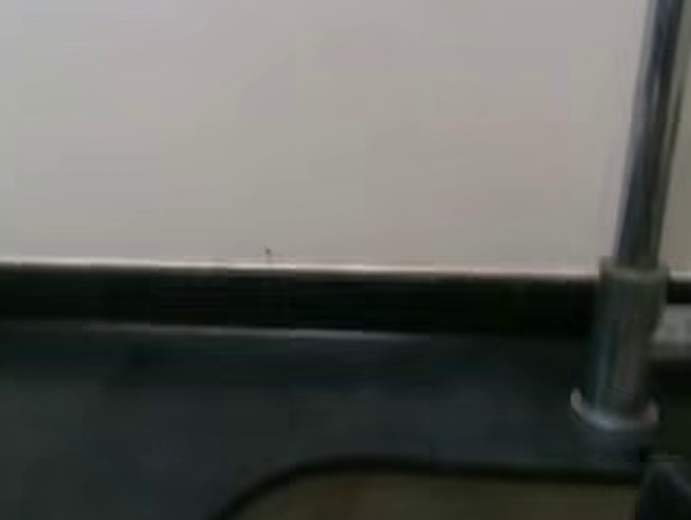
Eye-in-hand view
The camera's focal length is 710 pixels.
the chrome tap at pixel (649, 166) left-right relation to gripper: Right.
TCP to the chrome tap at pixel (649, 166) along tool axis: 27.5 centimeters.
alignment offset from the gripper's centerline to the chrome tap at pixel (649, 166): 18.2 centimeters to the right; 6.6 centimeters down.
